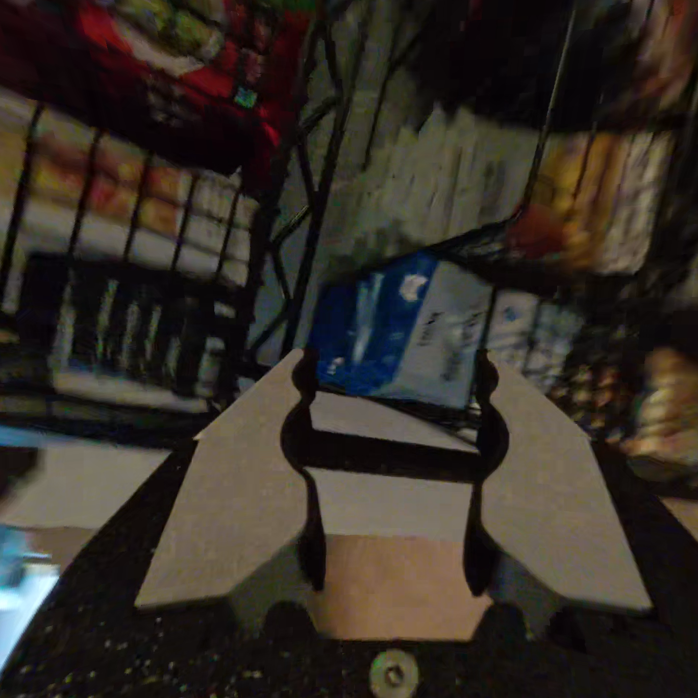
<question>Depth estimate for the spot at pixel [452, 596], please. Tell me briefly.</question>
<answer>The spot at pixel [452, 596] lies at roughly 1478 millimeters from the camera.</answer>
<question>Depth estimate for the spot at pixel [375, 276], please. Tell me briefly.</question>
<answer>The spot at pixel [375, 276] lies at roughly 460 millimeters from the camera.</answer>
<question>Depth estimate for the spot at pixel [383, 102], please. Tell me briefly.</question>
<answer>The spot at pixel [383, 102] lies at roughly 685 millimeters from the camera.</answer>
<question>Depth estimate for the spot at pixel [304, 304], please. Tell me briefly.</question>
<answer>The spot at pixel [304, 304] lies at roughly 709 millimeters from the camera.</answer>
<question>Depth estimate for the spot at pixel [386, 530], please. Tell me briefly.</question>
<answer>The spot at pixel [386, 530] lies at roughly 803 millimeters from the camera.</answer>
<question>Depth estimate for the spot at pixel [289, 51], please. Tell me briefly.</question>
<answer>The spot at pixel [289, 51] lies at roughly 249 millimeters from the camera.</answer>
